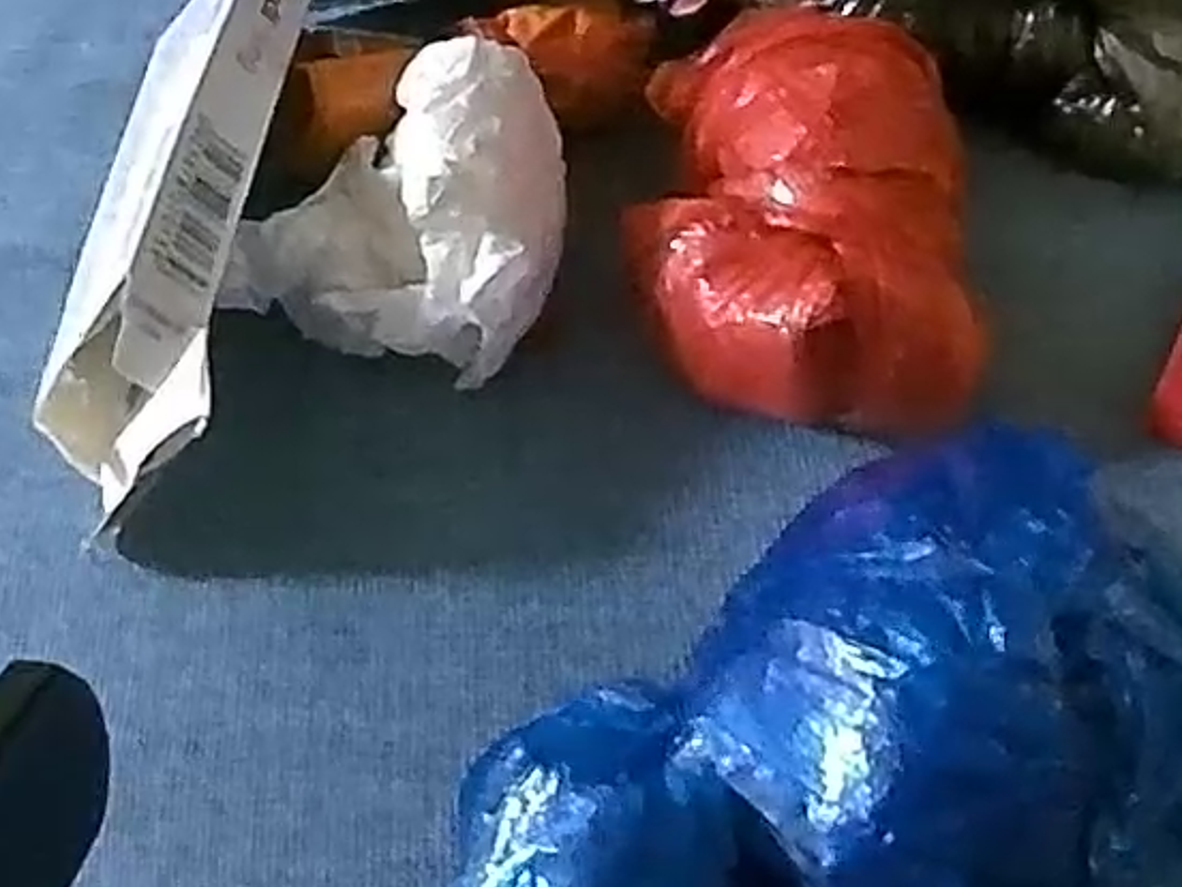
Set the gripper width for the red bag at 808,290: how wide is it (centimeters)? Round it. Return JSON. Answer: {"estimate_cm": 6}
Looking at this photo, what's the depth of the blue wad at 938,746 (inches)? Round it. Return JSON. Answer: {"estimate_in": 5}
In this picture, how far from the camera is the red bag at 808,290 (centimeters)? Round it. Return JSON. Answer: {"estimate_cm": 21}
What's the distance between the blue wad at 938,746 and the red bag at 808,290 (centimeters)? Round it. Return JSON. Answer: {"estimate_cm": 9}
